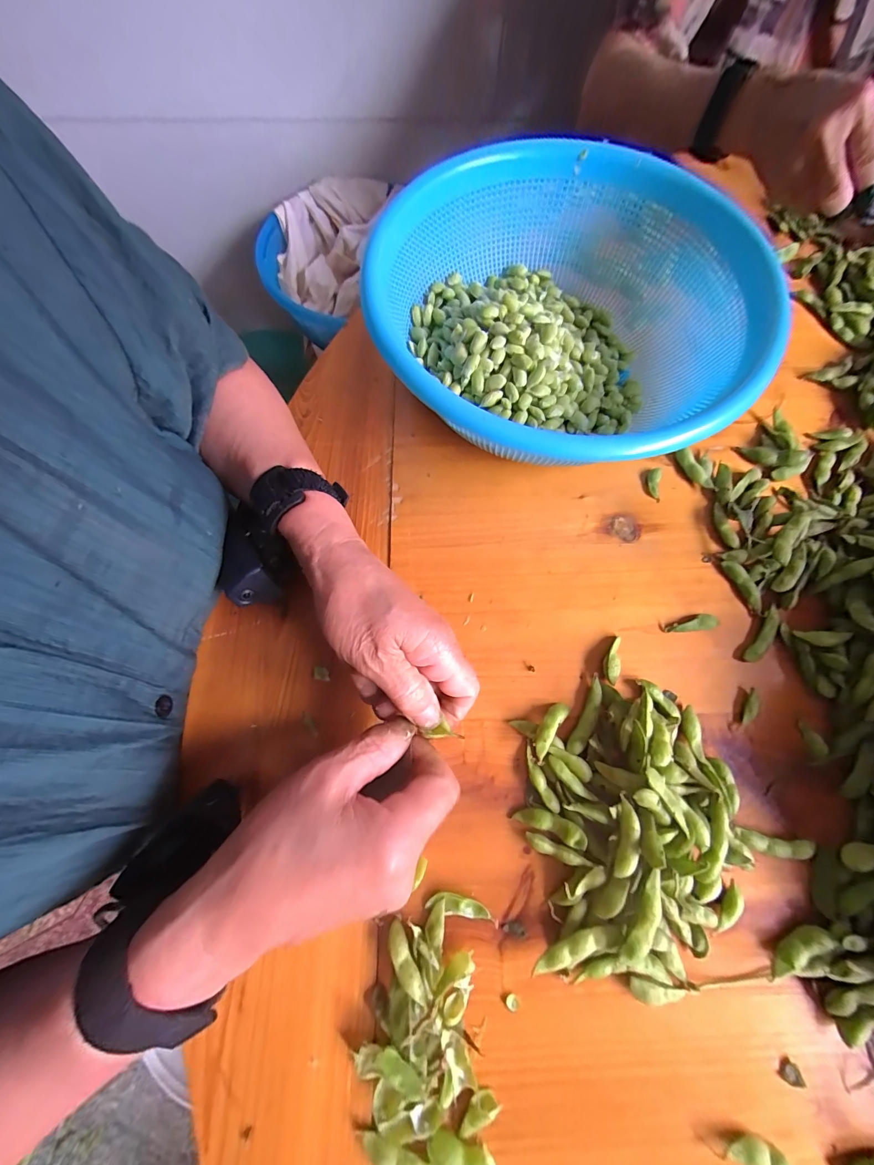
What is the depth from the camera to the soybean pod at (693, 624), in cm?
28.0
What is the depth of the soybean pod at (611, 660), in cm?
26.9
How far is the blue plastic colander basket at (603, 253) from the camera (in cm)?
29.5
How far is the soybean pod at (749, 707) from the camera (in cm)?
26.4
